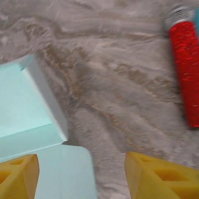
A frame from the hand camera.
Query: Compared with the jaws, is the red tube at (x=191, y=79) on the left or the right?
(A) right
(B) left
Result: (A)
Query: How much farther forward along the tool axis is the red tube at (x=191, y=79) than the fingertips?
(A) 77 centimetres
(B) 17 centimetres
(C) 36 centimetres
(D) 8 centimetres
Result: (B)
